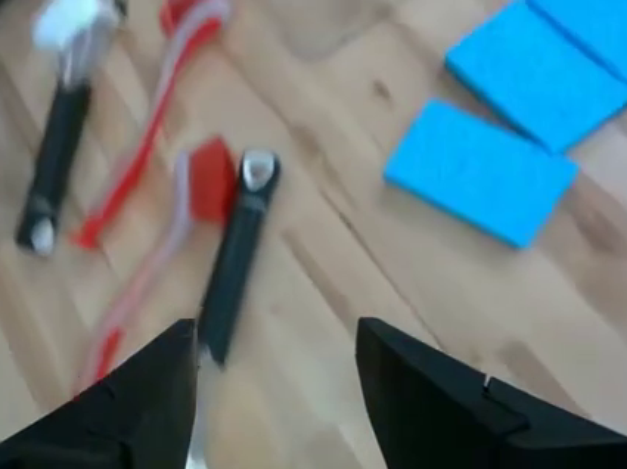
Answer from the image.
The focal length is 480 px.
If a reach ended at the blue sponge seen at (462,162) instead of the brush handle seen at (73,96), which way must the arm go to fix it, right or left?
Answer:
left
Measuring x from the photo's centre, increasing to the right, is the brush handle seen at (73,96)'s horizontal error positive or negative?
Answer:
negative
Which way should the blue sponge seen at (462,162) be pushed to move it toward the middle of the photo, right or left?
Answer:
left
